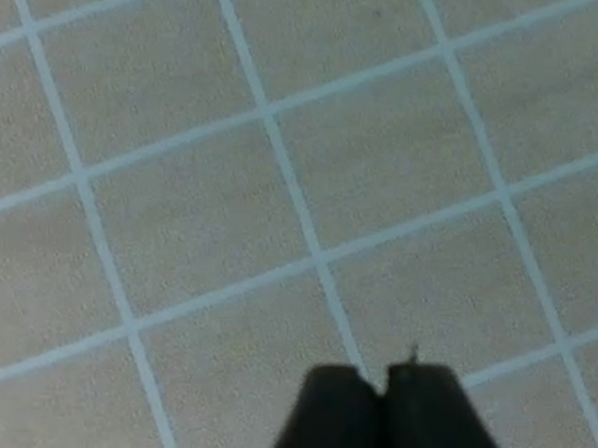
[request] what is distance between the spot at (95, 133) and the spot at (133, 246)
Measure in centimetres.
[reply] approx. 2.9cm
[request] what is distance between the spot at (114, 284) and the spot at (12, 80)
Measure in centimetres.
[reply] approx. 5.6cm
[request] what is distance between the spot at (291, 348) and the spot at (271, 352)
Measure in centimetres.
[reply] approx. 0.5cm
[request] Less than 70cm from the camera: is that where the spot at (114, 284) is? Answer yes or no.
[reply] yes
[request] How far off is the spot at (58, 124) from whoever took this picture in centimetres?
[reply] approx. 32.0cm
